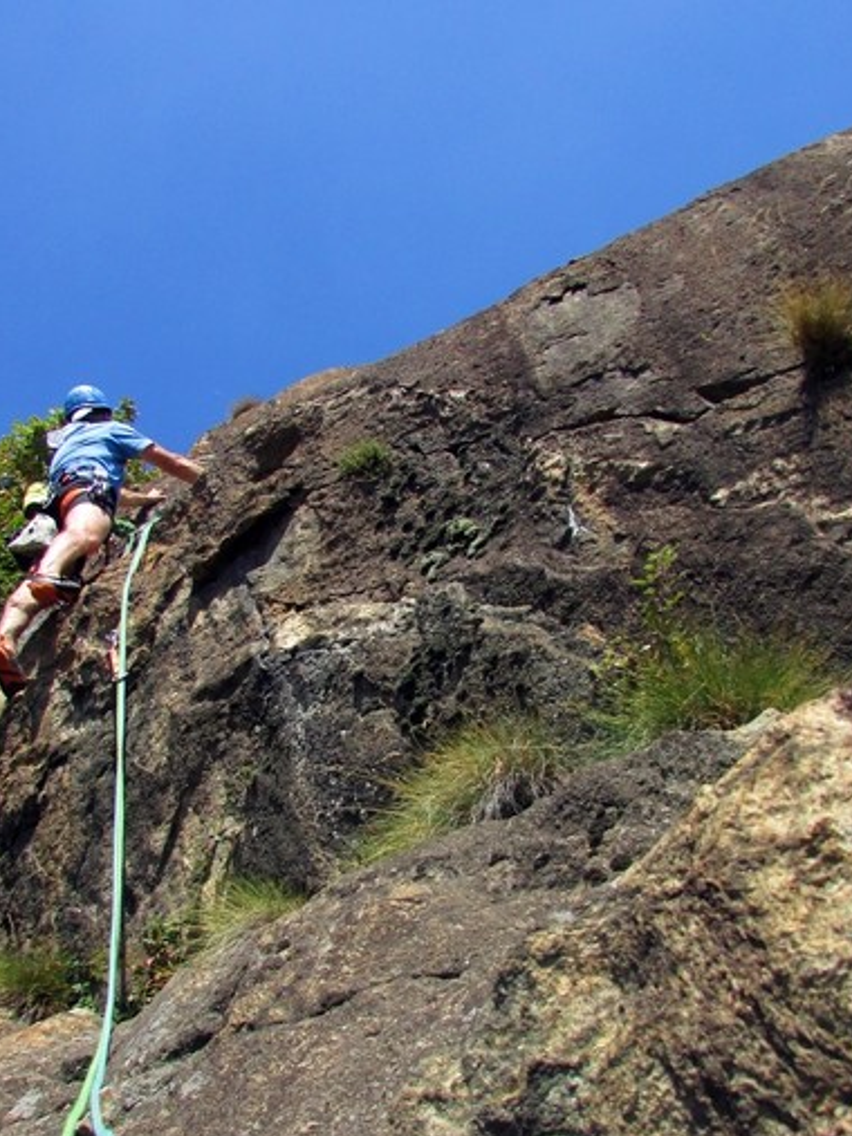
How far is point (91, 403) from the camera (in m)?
9.414
